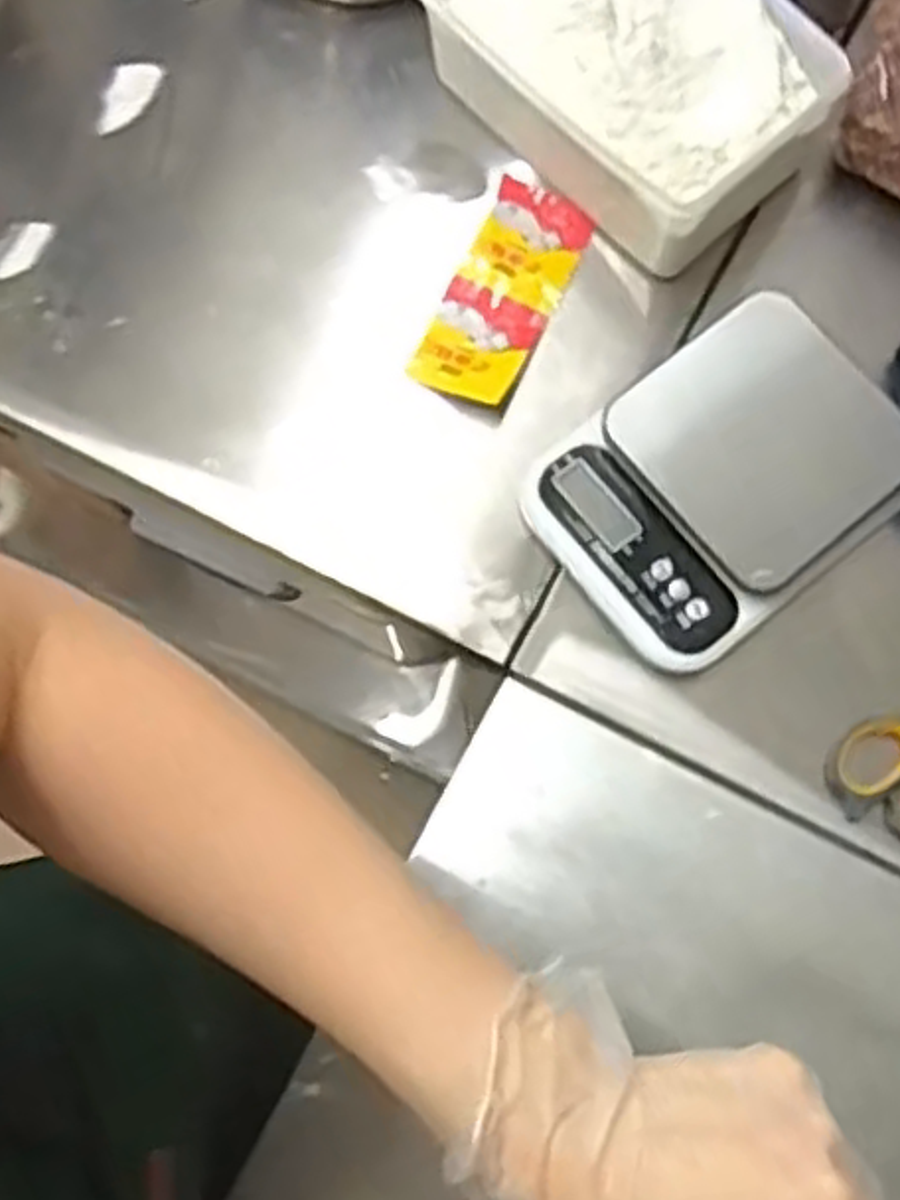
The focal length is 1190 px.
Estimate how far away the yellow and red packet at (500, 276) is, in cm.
69.9
